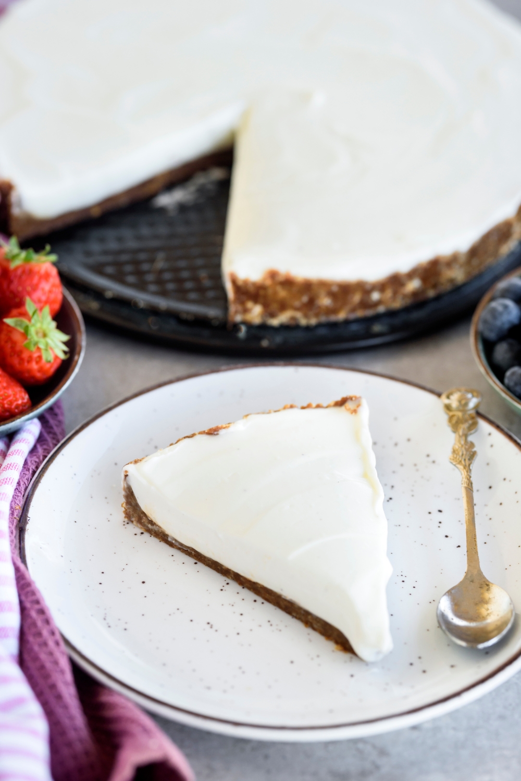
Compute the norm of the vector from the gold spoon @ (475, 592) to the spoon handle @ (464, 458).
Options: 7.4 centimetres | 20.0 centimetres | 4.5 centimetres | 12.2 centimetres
7.4 centimetres
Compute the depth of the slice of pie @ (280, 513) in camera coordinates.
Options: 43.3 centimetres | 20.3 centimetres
43.3 centimetres
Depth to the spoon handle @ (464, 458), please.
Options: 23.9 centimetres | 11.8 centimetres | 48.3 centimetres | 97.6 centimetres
48.3 centimetres
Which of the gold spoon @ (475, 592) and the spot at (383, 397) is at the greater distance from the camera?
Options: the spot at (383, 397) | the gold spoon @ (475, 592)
the spot at (383, 397)
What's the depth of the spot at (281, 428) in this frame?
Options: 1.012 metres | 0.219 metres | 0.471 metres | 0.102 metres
0.471 metres
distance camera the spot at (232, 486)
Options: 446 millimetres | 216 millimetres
446 millimetres
